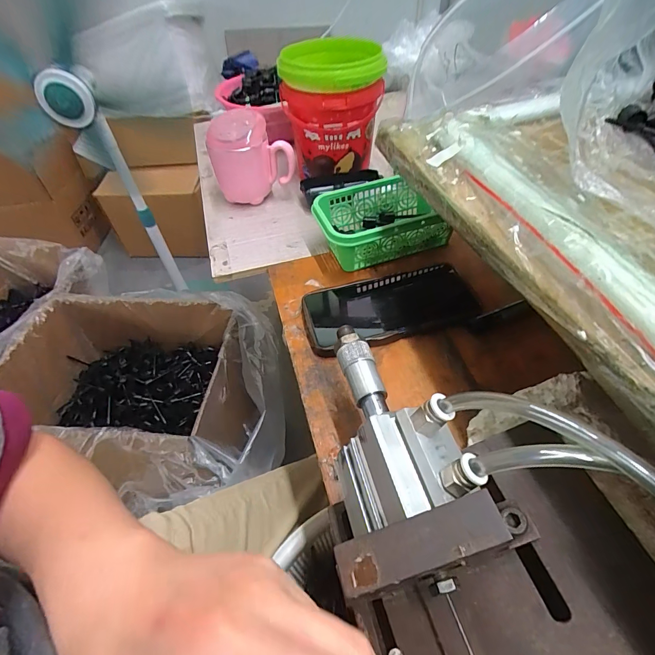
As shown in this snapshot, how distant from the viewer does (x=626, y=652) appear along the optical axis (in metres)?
0.158

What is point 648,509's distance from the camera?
19.2 cm

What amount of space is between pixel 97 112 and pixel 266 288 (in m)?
0.740

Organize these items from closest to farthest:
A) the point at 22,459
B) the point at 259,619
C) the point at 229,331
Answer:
the point at 259,619 → the point at 22,459 → the point at 229,331

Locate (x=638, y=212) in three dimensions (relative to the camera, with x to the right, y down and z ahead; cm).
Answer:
(18.6, -6.9, 21.6)

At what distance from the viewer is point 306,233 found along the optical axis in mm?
462

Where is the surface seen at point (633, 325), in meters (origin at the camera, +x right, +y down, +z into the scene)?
(0.127, -0.001, 0.151)

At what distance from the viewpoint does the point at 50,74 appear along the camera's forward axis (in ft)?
2.415

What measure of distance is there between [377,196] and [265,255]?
0.151 metres

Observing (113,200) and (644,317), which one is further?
(113,200)

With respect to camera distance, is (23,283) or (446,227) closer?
(446,227)

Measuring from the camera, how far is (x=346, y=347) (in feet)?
0.819

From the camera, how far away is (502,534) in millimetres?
140

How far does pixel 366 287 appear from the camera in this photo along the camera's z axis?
0.424m

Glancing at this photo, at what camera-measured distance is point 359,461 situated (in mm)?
201

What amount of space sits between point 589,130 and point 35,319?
96.1cm

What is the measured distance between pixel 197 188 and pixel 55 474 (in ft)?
4.407

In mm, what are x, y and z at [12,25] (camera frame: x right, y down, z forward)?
(-604, -577, 692)

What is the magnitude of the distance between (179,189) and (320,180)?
3.657 feet

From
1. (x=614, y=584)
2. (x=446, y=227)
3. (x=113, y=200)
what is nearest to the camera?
(x=614, y=584)

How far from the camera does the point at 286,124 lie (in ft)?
1.927

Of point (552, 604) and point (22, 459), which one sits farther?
point (22, 459)

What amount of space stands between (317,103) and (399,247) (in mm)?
205
